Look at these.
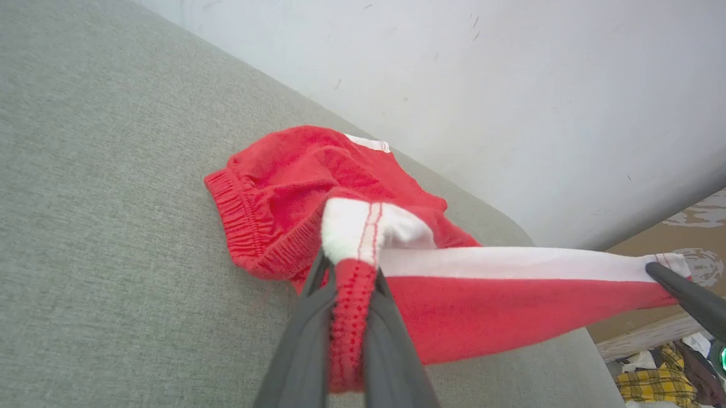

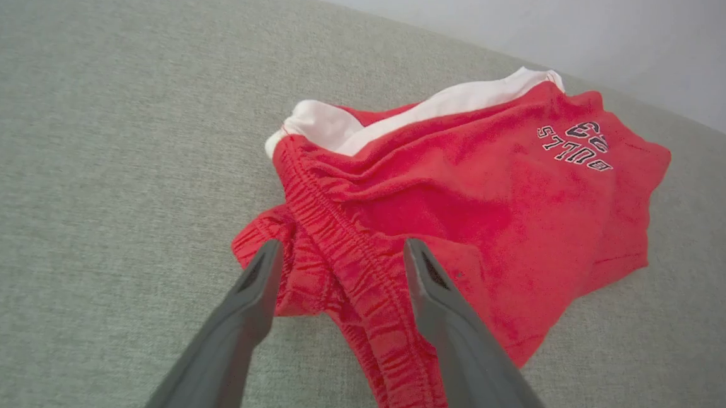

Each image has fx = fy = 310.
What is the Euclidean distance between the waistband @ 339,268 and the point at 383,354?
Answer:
Approximately 3.6 cm.
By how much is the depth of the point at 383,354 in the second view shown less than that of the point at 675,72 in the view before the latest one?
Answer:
49.9 cm.
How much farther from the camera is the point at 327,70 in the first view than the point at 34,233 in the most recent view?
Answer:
41.3 cm.
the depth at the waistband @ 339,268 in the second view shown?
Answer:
Approximately 12.3 cm.
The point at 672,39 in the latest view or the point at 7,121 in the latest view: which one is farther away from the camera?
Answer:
The point at 672,39 in the latest view.
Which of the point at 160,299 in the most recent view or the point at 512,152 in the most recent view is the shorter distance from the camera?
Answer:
The point at 160,299 in the most recent view.
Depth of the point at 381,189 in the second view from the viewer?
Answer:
Approximately 14.2 cm.
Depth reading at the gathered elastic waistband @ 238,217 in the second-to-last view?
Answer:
Approximately 18.8 cm.
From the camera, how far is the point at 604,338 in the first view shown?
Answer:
Approximately 93.2 cm.
